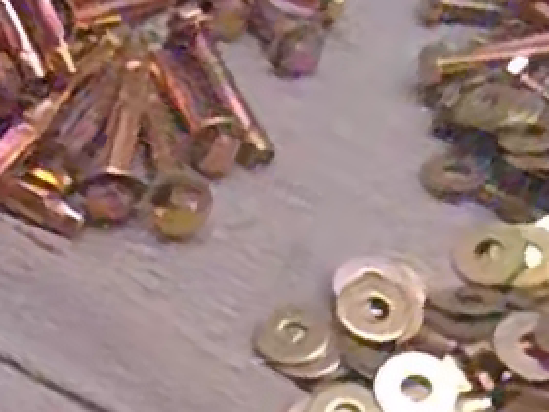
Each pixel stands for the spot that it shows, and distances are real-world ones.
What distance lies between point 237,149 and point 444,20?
0.104 m

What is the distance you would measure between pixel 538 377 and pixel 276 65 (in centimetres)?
15.0

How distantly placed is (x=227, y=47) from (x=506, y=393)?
0.521ft

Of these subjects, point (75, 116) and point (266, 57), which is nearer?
point (75, 116)

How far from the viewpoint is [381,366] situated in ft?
0.969

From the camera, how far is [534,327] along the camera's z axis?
0.297 metres

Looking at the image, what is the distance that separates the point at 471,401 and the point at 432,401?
10 millimetres

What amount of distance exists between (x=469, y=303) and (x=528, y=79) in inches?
3.31

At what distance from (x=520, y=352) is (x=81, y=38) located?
0.573 feet

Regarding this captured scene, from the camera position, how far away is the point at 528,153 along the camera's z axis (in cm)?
34.4

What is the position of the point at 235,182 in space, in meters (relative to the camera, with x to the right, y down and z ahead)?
(-0.012, -0.007, 0.344)

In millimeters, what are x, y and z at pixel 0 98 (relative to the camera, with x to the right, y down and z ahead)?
(-82, -32, 325)

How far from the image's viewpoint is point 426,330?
304mm

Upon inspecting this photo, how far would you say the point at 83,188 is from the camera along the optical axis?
33.0 cm

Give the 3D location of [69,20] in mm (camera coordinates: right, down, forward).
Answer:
(-68, -61, 361)

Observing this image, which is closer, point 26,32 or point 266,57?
point 26,32

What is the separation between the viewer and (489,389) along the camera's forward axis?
0.291 m

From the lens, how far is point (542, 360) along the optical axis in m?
0.291

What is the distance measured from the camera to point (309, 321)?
12.28 inches

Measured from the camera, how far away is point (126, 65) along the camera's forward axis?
14.27 inches
